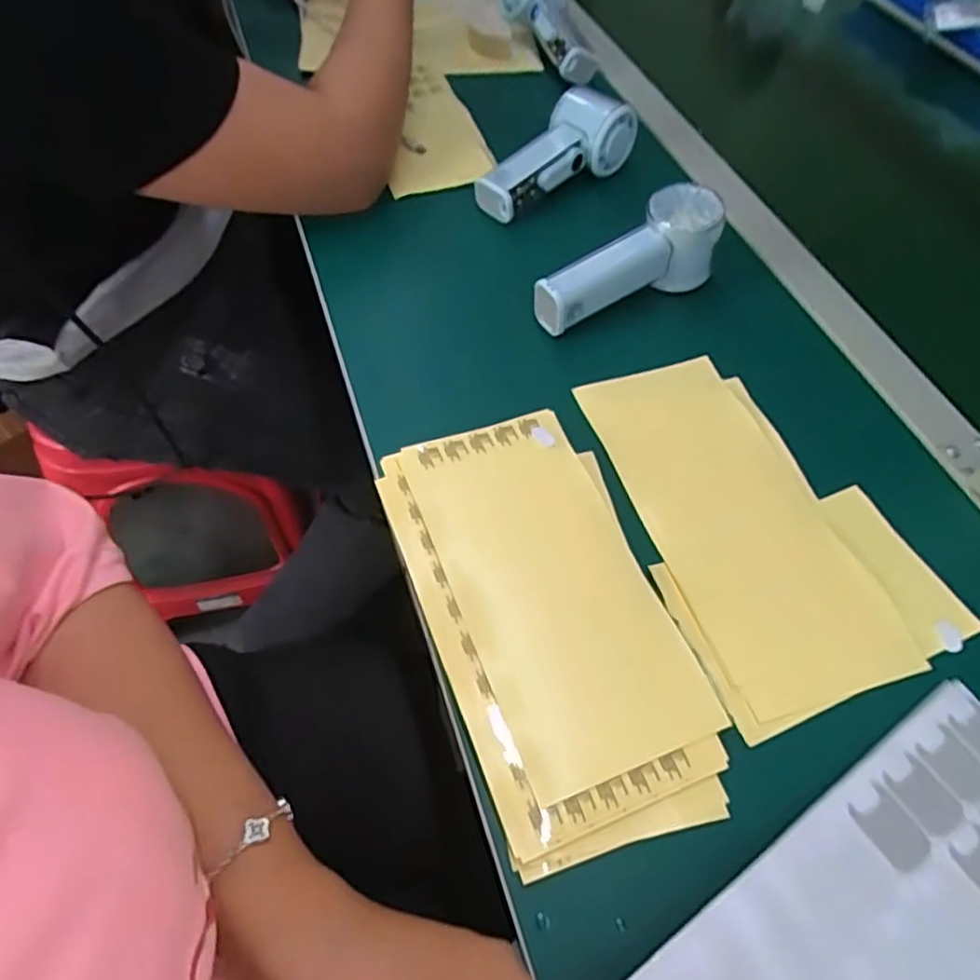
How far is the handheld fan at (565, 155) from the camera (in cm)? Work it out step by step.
Edge pixels: (620, 102), (499, 223)
Actual size ≈ 14.7 cm
Apparent size = sqrt((620 - 499)^2 + (223 - 102)^2) = 171 px
Focal length ≈ 670 px
Depth = focal length * actual size / apparent size = 670 * 14.7 / 171 = 57.6 cm
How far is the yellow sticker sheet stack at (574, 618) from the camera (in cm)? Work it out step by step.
Edge pixels: (487, 426), (639, 841)
Actual size ≈ 24.1 cm
Apparent size = sqrt((639 - 487)^2 + (841 - 426)^2) = 442 px
Depth = focal length * actual size / apparent size = 670 * 24.1 / 442 = 36.5 cm
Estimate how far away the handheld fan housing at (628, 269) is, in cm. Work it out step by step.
Edge pixels: (548, 334), (723, 204)
Actual size ≈ 16.1 cm
Apparent size = sqrt((723 - 548)^2 + (334 - 204)^2) = 218 px
Depth = focal length * actual size / apparent size = 670 * 16.1 / 218 = 49.5 cm
